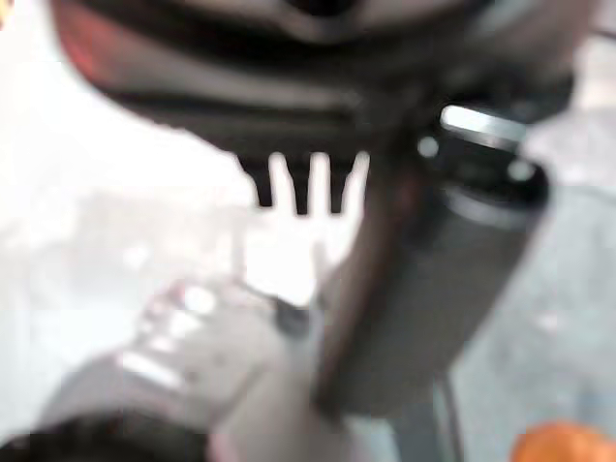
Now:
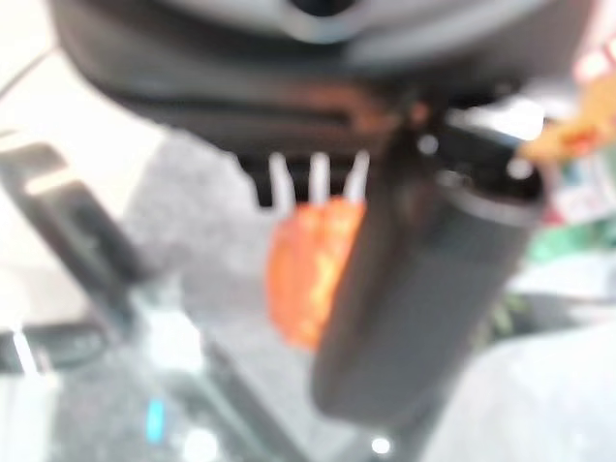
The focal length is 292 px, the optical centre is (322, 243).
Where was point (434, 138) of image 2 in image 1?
on the gripper
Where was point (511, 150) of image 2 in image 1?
on the gripper
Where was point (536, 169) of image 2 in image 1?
on the gripper
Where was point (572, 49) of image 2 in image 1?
on the gripper
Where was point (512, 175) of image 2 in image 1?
on the gripper
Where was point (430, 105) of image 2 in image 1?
on the gripper
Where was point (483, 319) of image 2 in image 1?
on the gripper
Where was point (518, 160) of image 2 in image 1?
on the gripper
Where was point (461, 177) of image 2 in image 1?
on the gripper
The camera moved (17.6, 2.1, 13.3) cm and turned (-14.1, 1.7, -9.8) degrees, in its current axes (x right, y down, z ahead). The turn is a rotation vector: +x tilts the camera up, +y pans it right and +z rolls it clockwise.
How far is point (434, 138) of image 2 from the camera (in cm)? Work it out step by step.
Match in image 1: it moves with the camera, so can't triangulate
Depth by eye ≈ 5.4 cm
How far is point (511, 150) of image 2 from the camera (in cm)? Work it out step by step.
Match in image 1: it moves with the camera, so can't triangulate
Depth by eye ≈ 5.0 cm
